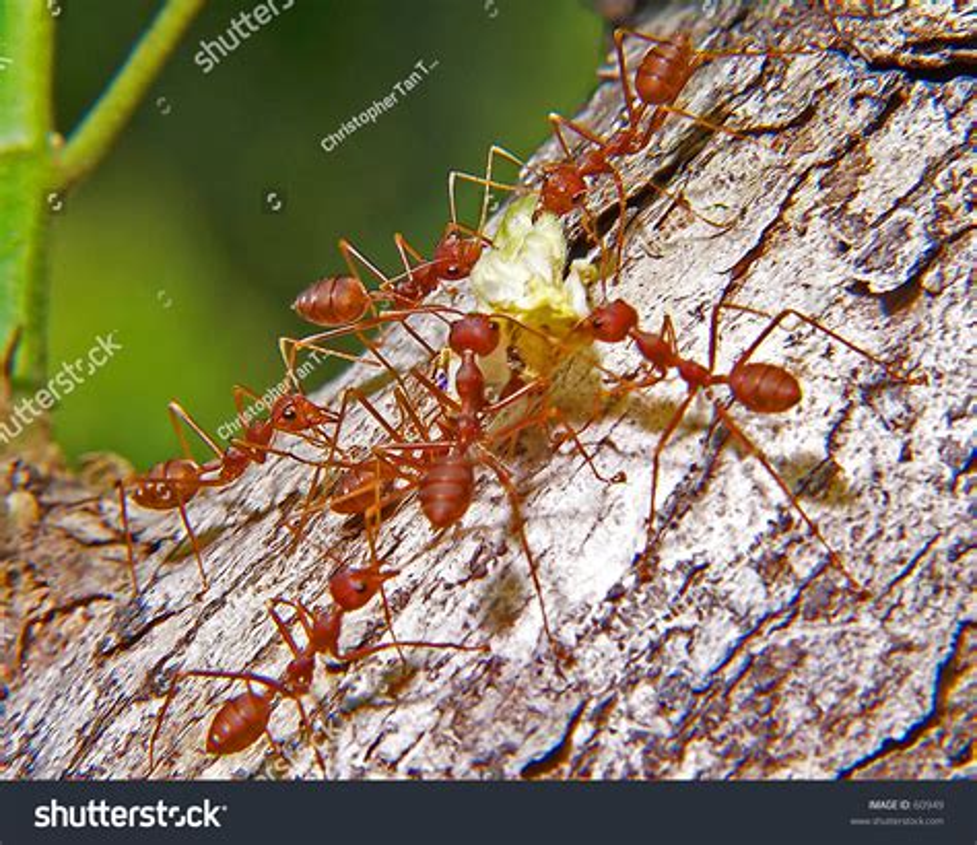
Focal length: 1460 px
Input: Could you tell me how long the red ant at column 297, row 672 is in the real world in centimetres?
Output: 1.1 centimetres
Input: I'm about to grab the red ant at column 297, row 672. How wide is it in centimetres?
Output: 0.6 centimetres
